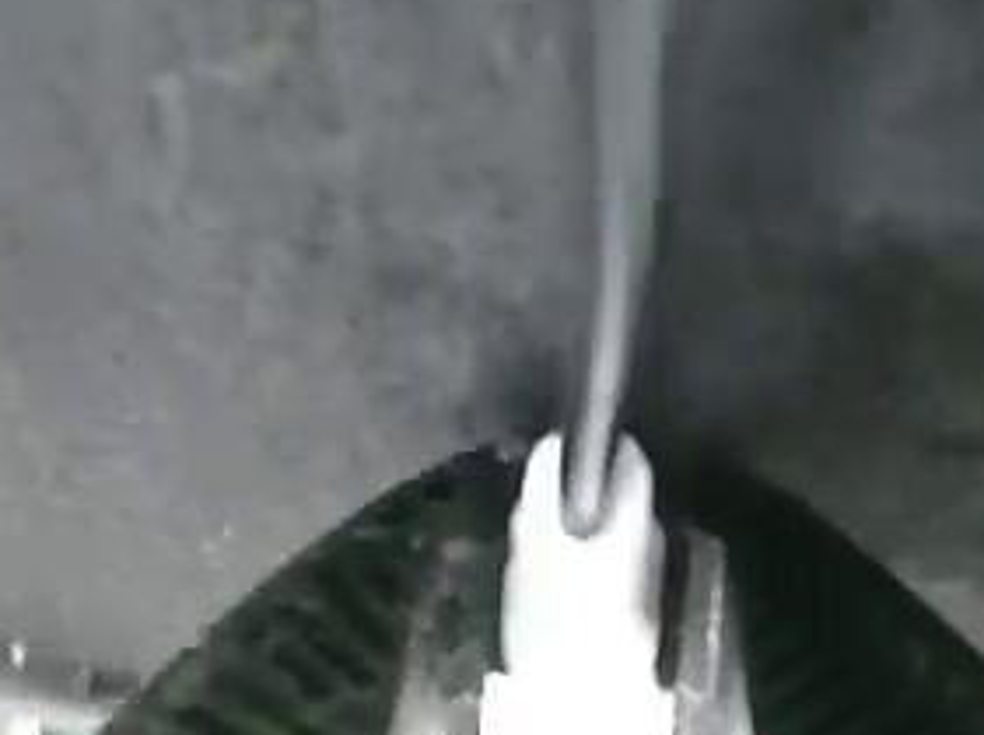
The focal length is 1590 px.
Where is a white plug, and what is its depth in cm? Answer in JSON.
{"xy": [579, 712], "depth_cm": 12.3}
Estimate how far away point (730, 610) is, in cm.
11.6
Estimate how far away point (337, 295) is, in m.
0.11
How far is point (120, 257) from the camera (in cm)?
11.5
